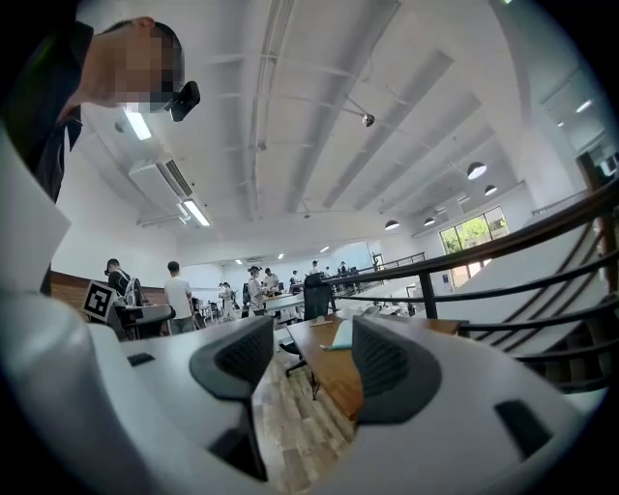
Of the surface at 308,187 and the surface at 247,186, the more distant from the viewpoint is the surface at 308,187.
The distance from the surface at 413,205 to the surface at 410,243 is 1.58 m.
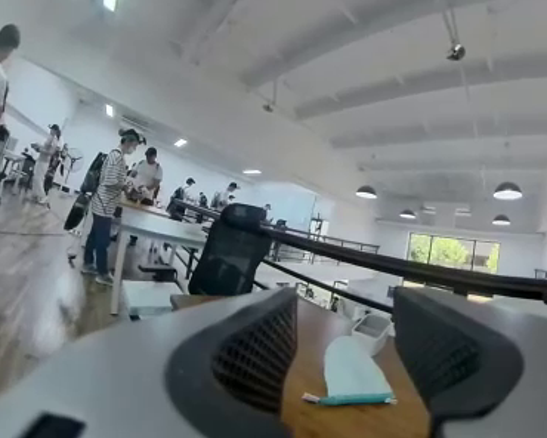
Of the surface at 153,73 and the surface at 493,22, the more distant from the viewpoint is the surface at 153,73.
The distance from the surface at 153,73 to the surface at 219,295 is 3.73 m.
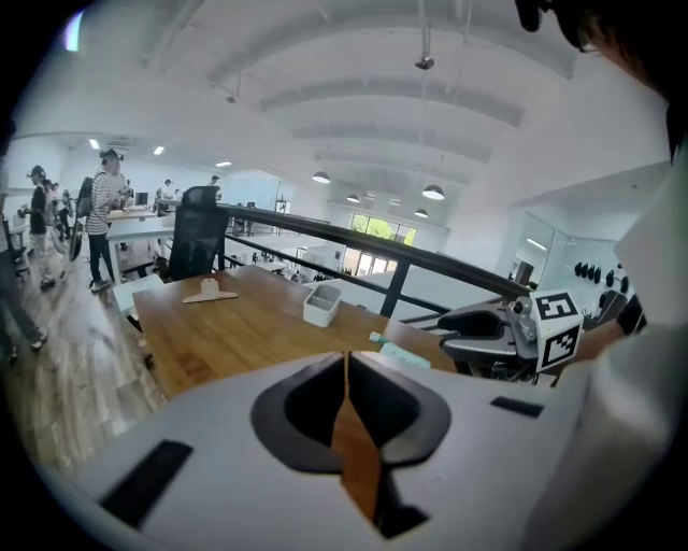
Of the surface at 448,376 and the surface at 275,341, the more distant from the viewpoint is the surface at 275,341.
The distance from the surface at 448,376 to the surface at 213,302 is 0.61 m.
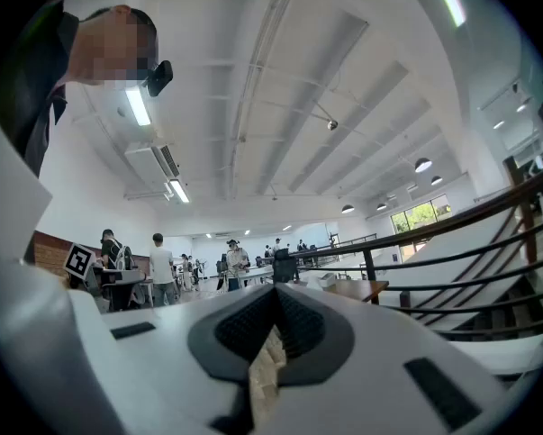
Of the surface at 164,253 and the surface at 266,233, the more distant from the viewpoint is the surface at 266,233.
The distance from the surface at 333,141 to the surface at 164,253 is 4.69 m.
